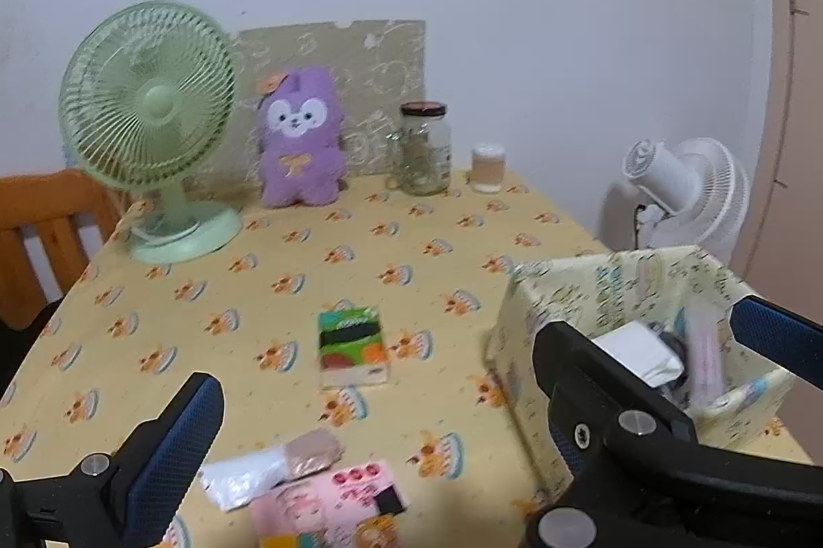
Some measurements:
- If a tool must reach the purple plush from the side not facing the green desk fan, is that right or left, from the camera's view?
A. left
B. right
- B
- Turn this picture upside down. Is the green desk fan then on the left or right of the purple plush?
A. right
B. left
- A
- Suppose a depth sensor read the purple plush as exactly as far away as the green desk fan, and the reading for the green desk fan was accurate. Was the reading for the purple plush too low or too high?
A. too high
B. too low
- B
- Dragging both straight at the camera, does the green desk fan reach it after the purple plush?
A. yes
B. no
- B
